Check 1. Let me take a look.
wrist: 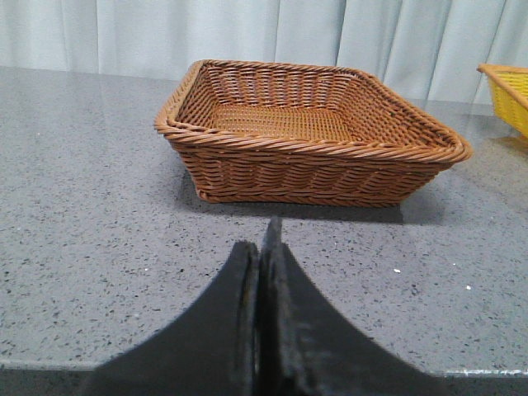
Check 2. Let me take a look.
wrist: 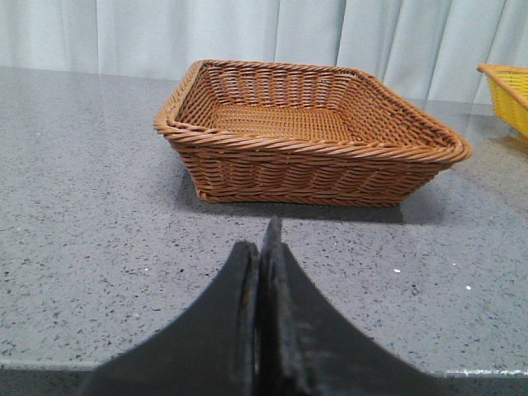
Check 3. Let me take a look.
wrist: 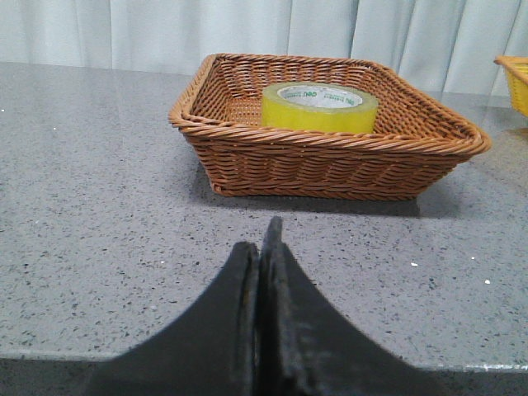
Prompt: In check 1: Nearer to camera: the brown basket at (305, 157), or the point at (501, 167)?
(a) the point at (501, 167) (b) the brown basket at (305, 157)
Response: (b)

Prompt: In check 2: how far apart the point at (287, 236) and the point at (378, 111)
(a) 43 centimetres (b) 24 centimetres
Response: (b)

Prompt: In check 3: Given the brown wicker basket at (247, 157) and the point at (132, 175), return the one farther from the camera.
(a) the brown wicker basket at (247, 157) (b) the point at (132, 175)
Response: (b)

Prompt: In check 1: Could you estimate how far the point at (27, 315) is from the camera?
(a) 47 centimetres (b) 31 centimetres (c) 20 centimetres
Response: (c)

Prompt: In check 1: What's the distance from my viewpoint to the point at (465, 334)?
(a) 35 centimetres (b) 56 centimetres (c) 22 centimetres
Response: (c)

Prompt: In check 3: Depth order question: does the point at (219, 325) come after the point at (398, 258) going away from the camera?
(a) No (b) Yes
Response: (a)

